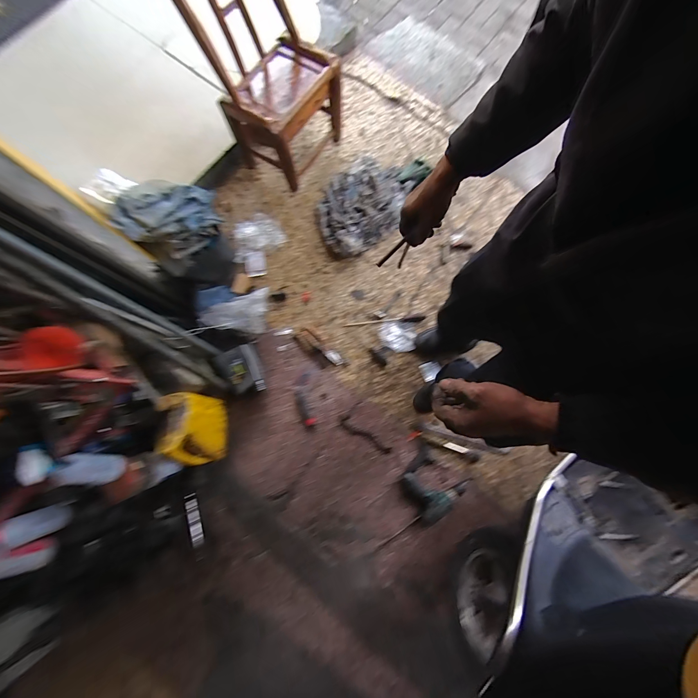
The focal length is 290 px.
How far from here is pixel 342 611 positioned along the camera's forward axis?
41.30 inches

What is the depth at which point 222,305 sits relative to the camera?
1.148 meters

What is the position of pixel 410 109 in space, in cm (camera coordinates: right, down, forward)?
(32.8, -126.7, 155.3)

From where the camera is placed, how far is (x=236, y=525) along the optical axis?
109.6 cm

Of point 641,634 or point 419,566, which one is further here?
point 419,566

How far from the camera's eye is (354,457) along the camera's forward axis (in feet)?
3.772

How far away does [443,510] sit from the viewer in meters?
1.072

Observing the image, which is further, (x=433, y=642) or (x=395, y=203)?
(x=395, y=203)

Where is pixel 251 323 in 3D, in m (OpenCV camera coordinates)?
(-0.383, -0.098, 1.149)

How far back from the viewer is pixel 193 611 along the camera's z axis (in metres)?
1.055

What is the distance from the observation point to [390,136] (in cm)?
149.9

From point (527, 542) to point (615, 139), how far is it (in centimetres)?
82.3

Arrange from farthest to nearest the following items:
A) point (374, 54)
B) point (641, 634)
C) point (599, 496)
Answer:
point (374, 54) → point (599, 496) → point (641, 634)

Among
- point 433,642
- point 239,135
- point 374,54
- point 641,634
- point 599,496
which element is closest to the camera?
point 641,634

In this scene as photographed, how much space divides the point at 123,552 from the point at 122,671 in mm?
430

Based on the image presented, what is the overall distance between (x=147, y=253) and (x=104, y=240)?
0.174 meters

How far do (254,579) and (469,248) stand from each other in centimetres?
160.2

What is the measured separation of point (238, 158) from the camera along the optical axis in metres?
1.386

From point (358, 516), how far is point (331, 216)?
4.145ft

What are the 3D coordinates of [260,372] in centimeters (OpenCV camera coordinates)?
(-36.5, 9.6, 120.2)

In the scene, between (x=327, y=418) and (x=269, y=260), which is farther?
(x=269, y=260)

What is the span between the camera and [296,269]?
131.7cm

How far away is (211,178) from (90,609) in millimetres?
1762
